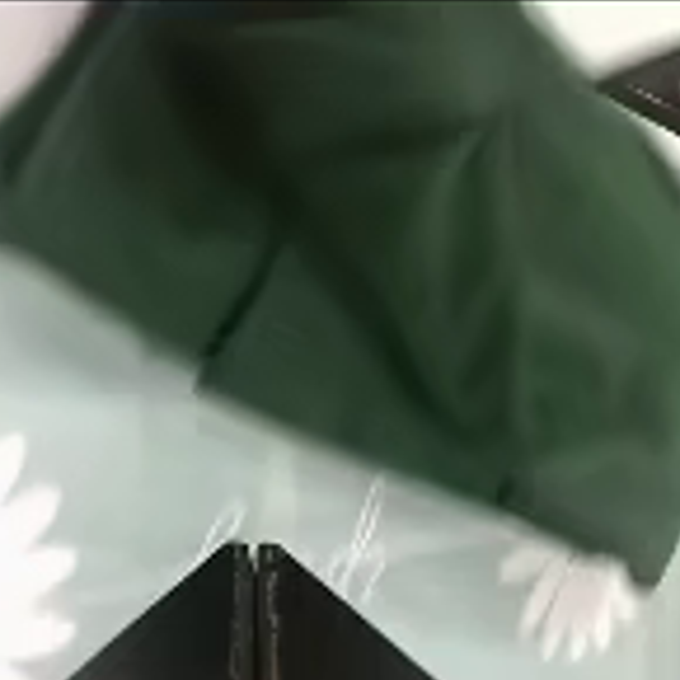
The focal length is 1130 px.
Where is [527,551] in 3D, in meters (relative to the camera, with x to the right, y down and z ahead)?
(0.078, 0.088, 0.472)

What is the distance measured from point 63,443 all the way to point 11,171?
0.261 feet

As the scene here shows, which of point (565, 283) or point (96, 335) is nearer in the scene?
point (96, 335)

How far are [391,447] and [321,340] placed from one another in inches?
2.18

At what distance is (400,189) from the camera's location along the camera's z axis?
0.392 meters

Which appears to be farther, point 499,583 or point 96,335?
point 499,583

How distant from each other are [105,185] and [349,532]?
0.157m

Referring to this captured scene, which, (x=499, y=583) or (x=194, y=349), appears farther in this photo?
(x=499, y=583)

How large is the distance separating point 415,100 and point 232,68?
0.240 ft

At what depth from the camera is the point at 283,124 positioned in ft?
1.189

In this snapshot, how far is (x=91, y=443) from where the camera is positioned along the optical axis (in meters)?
0.333

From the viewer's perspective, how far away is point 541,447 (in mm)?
446

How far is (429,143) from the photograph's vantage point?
399 millimetres

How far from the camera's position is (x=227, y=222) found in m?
0.354

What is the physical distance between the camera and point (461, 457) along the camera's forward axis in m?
0.428

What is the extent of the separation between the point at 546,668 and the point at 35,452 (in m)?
0.263

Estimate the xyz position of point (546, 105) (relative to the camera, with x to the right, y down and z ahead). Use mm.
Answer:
(81, -92, 456)

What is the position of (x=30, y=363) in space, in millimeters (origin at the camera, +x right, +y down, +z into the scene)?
(-89, 7, 320)

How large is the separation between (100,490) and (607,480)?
233 millimetres

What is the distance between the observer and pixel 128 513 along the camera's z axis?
1.125 feet

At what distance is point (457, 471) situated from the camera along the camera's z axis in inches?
16.93
